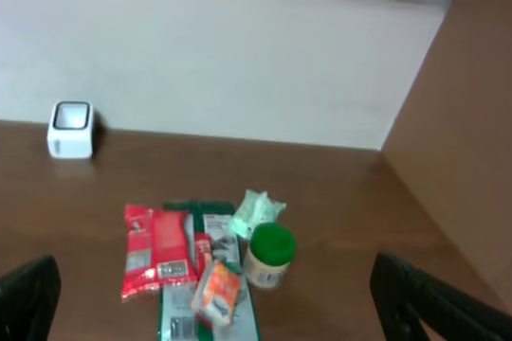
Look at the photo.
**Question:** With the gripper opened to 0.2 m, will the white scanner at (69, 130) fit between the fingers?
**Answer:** Yes

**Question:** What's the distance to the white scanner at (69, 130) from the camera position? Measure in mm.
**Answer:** It's about 658 mm away.

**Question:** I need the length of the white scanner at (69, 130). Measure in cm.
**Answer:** About 13.3 cm.

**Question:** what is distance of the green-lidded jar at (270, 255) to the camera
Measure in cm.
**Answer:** That's 44.6 cm.

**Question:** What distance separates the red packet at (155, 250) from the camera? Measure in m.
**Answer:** Depth: 0.480 m.

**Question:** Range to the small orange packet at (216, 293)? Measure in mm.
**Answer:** It's 418 mm away.

